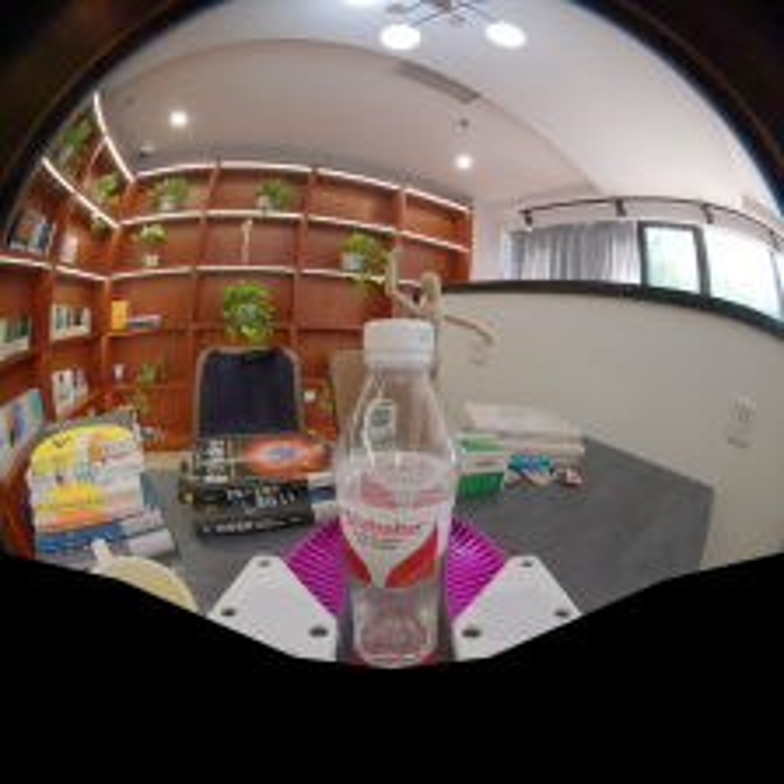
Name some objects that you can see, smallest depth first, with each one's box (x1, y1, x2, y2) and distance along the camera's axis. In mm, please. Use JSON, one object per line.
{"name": "book", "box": [192, 486, 340, 536], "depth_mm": 343}
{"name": "book", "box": [178, 430, 332, 494], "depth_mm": 414}
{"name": "wooden mannequin figure", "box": [385, 245, 494, 388], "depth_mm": 431}
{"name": "book", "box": [462, 402, 581, 444], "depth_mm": 569}
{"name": "chair", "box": [192, 346, 304, 438], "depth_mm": 857}
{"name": "chair", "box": [329, 350, 364, 430], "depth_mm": 997}
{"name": "green potted plant", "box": [133, 357, 168, 413], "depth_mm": 1743}
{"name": "green potted plant", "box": [256, 178, 290, 214], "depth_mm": 1774}
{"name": "green potted plant", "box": [217, 280, 273, 343], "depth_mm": 1838}
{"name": "gray curtain", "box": [514, 220, 640, 284], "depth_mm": 2003}
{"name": "green potted plant", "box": [343, 231, 388, 298], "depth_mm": 2156}

